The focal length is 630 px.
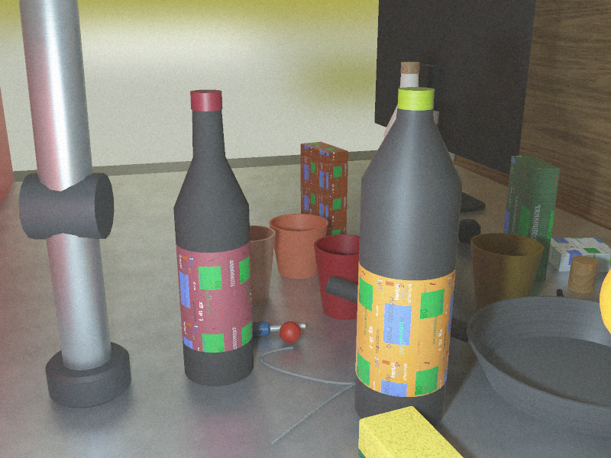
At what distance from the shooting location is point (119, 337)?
0.761 meters

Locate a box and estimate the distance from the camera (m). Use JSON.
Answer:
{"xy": [324, 184], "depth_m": 0.990}

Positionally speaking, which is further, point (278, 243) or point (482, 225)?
point (482, 225)

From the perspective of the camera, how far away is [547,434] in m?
0.584

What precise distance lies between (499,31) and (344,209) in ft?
1.289

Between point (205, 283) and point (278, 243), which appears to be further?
point (278, 243)

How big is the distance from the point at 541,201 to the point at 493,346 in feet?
0.873

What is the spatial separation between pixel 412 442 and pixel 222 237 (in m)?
0.256

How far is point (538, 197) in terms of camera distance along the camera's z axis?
2.905 ft

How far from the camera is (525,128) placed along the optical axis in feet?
4.864

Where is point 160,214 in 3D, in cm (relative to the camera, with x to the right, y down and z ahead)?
(-28.9, -3.0, 124.6)

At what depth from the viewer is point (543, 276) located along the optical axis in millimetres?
925

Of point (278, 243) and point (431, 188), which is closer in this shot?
point (431, 188)

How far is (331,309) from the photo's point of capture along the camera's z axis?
2.649ft

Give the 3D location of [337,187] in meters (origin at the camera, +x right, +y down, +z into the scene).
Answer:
(0.052, -0.066, 0.999)

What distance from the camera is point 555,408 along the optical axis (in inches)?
22.65

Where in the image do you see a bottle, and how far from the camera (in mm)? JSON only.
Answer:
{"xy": [407, 265], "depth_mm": 532}

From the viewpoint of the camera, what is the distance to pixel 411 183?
513mm

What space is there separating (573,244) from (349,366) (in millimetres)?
493
